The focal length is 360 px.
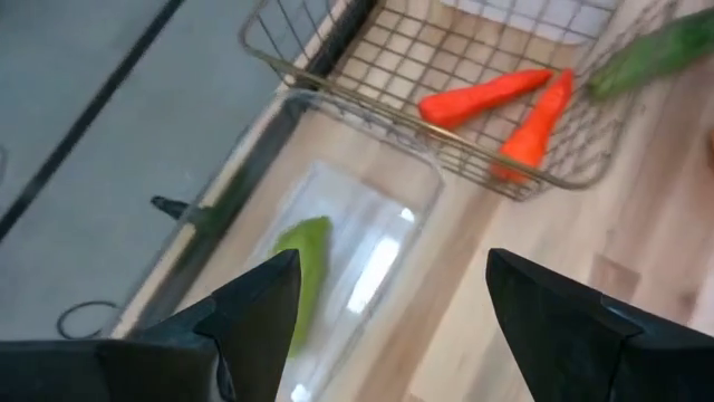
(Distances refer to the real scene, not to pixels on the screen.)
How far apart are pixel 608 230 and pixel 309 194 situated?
0.282m

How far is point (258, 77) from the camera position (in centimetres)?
149.1

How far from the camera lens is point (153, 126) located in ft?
4.865

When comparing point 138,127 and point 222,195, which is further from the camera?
point 138,127

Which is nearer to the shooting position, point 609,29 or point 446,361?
point 446,361

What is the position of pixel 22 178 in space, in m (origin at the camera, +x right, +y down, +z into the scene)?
(-1.407, -0.109, 1.490)

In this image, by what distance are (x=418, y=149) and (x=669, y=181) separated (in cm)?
23.1

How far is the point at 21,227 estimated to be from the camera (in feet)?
4.655

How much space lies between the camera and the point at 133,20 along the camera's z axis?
1678 millimetres

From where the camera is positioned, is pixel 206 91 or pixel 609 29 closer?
pixel 609 29

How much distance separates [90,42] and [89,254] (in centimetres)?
102.0

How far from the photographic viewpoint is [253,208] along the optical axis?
0.374 metres

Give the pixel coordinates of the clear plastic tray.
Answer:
[334, 292]

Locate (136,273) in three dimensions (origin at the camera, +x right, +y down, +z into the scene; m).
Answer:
(-0.808, 0.248, 1.295)

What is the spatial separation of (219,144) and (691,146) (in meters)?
1.397

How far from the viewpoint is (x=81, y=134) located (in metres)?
1.519

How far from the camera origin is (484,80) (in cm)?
38.5

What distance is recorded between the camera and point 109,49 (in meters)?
1.639
